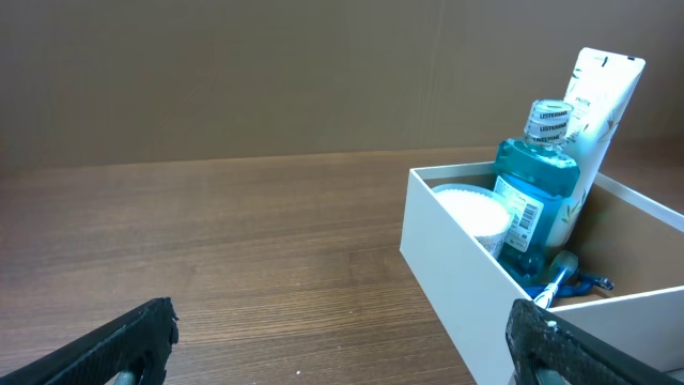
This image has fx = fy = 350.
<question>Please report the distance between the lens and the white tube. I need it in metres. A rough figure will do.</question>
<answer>about 0.29 metres</answer>
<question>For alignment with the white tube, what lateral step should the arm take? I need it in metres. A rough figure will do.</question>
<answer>right by 0.22 metres</answer>
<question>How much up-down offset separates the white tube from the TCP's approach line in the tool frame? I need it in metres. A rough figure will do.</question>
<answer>up by 0.04 metres</answer>
